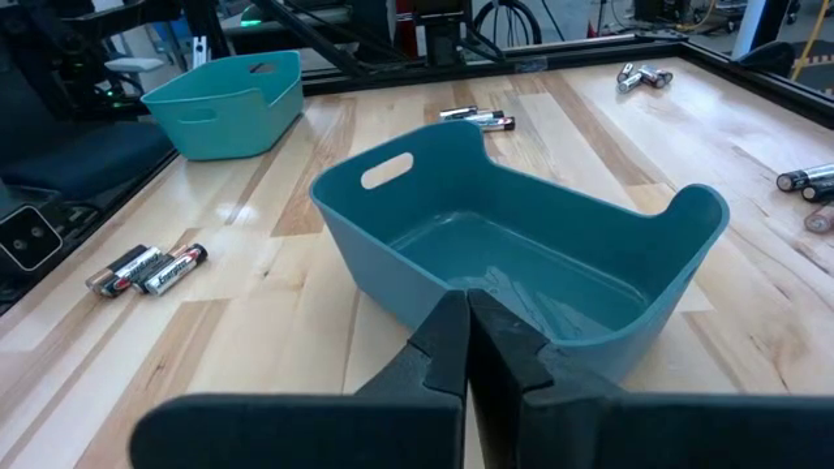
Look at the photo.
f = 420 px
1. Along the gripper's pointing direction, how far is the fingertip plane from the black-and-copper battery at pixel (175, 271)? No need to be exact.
20 centimetres
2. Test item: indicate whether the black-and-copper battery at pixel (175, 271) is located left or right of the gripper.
Left
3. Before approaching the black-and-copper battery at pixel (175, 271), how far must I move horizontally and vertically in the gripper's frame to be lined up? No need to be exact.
Left: 20 centimetres, then down: 8 centimetres
